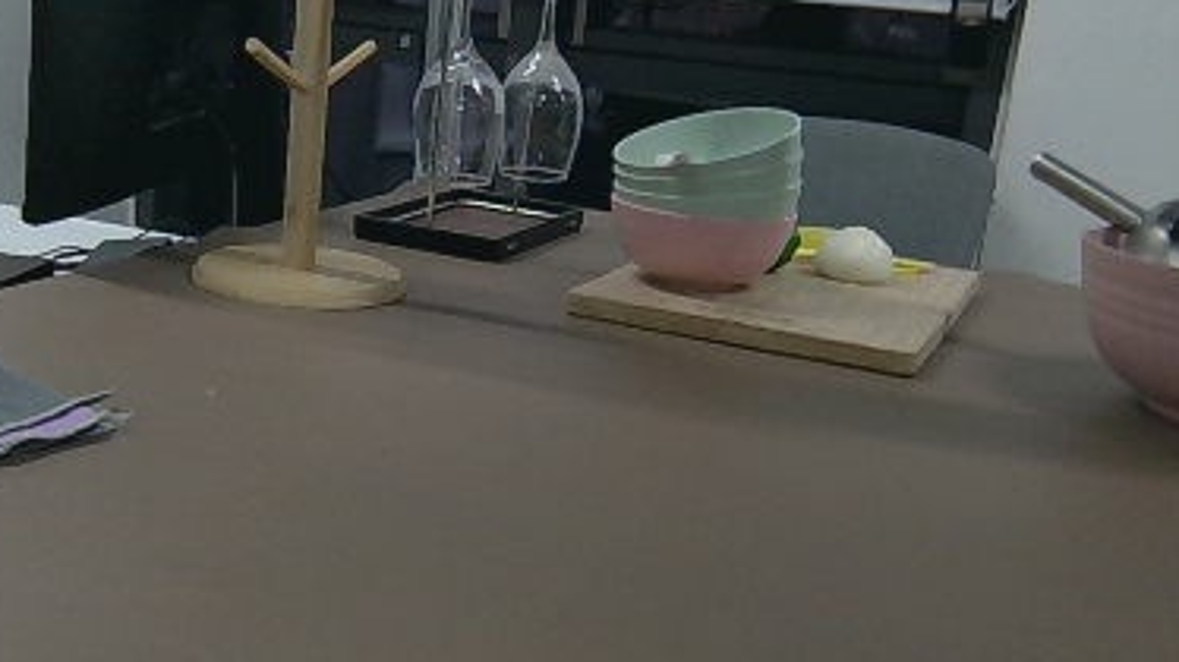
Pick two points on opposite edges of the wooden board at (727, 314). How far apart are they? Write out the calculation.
Real size: about 26.5 cm
Endpoints: (571, 311), (953, 320)
Size in the image = sqrt((953 - 571)^2 + (320 - 311)^2) = 382 px
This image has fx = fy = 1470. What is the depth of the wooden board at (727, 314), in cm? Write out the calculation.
Distance from the camera = focal length * real size / size in the image = 1470 * 26.5 / 382 = 102.0 cm
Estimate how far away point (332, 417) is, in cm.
75.5
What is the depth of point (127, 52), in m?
1.115
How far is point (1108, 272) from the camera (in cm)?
86.7
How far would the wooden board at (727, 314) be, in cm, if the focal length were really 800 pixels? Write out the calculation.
Distance from the camera = focal length * real size / size in the image = 800 * 26.5 / 382 = 55.5 cm
